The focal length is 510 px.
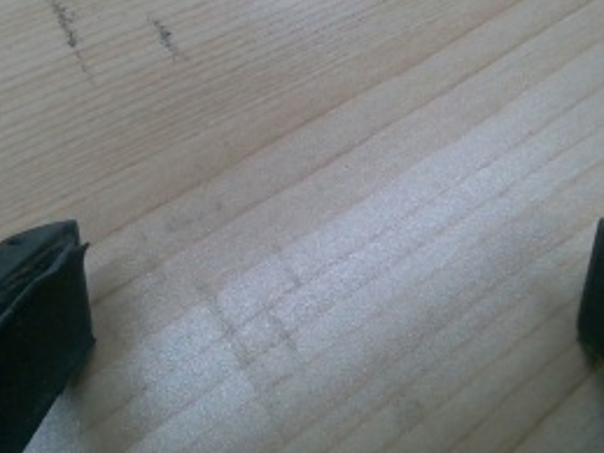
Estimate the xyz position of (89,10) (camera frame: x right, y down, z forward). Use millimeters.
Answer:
(-56, -57, 129)

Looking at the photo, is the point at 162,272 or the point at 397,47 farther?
the point at 397,47

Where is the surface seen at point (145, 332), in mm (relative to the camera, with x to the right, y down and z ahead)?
(-30, 20, 97)

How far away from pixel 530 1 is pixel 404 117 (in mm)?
53

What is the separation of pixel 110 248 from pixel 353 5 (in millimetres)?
87

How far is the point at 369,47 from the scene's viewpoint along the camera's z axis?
12.6cm

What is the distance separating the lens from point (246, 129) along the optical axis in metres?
0.116

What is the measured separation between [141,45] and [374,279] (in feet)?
0.267

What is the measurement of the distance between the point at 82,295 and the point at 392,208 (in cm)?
6.3

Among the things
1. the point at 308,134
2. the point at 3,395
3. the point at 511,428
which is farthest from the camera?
the point at 308,134

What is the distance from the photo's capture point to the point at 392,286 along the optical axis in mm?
102

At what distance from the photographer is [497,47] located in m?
0.128

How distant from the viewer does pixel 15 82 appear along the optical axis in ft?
0.390

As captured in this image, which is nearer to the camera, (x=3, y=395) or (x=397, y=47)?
(x=3, y=395)

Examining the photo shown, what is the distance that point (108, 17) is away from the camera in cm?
12.8

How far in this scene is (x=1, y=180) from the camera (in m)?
0.109

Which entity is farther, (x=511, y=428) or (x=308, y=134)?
(x=308, y=134)

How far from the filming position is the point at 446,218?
10.9cm

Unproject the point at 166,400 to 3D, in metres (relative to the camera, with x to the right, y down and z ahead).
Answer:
(-0.025, 0.032, 0.093)

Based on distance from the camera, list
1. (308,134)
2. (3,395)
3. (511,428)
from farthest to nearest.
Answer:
(308,134) → (511,428) → (3,395)

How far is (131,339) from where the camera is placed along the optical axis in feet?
0.317

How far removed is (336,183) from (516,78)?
0.176ft
